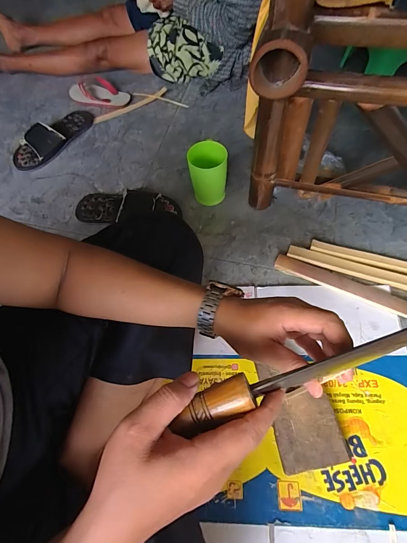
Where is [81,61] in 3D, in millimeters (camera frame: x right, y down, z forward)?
(-426, -732, 1034)

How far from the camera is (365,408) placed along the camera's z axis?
522 millimetres

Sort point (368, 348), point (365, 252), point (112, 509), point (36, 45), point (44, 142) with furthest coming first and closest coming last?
1. point (36, 45)
2. point (44, 142)
3. point (365, 252)
4. point (368, 348)
5. point (112, 509)

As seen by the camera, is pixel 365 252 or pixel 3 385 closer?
pixel 3 385

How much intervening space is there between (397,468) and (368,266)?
0.366m

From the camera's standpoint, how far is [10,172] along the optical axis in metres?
0.867

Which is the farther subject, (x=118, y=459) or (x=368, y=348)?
(x=368, y=348)

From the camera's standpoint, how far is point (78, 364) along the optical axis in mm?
449

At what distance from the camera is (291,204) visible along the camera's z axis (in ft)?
2.425

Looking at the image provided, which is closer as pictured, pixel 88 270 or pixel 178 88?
pixel 88 270

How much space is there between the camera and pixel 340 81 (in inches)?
18.01

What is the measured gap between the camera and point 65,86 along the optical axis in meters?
1.051

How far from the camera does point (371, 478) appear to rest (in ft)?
1.560

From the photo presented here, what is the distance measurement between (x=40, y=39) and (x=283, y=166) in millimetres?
1219

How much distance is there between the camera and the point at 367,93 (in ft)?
1.488

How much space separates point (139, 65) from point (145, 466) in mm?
1182

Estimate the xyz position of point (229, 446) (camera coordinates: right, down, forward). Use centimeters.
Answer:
(1.8, 12.3, 21.0)

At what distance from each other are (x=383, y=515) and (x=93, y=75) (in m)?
1.390

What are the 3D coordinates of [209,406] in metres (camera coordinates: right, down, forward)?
(0.005, 0.106, 0.234)

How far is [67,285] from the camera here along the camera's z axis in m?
0.370

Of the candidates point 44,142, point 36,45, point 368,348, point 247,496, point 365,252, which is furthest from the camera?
point 36,45

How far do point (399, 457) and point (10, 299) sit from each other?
625 mm

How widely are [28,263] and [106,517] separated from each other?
26.1 centimetres
